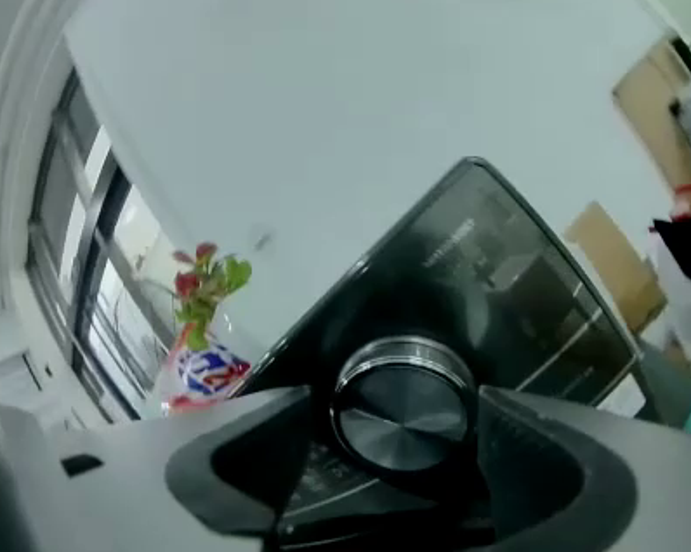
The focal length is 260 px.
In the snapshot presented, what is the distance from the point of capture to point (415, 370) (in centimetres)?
9.7

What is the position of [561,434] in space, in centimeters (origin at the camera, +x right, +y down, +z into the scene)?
(4.6, 3.6, 4.1)

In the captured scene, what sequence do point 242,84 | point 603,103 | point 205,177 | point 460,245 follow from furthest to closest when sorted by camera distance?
point 205,177
point 242,84
point 603,103
point 460,245

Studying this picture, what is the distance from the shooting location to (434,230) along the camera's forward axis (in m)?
0.108

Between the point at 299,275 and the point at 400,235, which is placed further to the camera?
the point at 299,275

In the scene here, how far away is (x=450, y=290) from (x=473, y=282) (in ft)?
0.035

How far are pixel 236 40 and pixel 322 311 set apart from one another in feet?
4.359

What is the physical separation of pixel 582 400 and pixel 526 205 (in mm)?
104

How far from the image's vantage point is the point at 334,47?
0.754m

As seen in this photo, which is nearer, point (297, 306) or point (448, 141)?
point (448, 141)

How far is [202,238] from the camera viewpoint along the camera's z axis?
1.116m

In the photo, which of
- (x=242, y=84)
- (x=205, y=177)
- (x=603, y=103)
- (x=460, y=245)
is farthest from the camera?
(x=205, y=177)

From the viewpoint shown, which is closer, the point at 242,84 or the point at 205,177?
the point at 242,84

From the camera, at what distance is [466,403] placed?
0.330ft

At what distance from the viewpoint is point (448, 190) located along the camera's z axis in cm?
10.4

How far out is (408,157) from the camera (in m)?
0.773

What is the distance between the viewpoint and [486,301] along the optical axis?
105 millimetres

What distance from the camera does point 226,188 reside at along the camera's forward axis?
102.1cm

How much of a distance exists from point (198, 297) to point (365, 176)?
0.711m

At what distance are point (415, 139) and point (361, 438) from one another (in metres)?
0.843

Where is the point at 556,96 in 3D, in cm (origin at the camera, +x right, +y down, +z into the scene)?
(65.1, -57.8, 56.1)

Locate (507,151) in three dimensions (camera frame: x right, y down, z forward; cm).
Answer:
(49.1, -38.6, 66.1)

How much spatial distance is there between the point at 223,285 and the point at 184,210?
1.085 m
